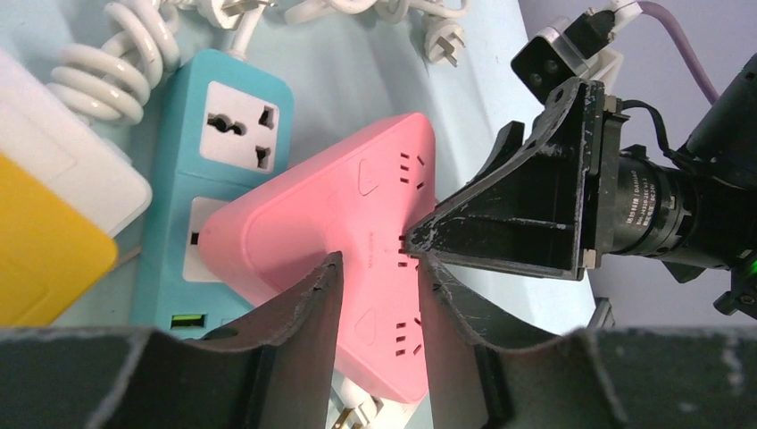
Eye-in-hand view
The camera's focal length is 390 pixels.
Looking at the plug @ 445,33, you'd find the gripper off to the left in this shot.
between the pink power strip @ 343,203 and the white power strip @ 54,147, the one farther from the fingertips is the white power strip.
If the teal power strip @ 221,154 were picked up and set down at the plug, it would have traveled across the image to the right.
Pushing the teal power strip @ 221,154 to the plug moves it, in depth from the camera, farther
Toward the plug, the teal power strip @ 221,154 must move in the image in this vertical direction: up.
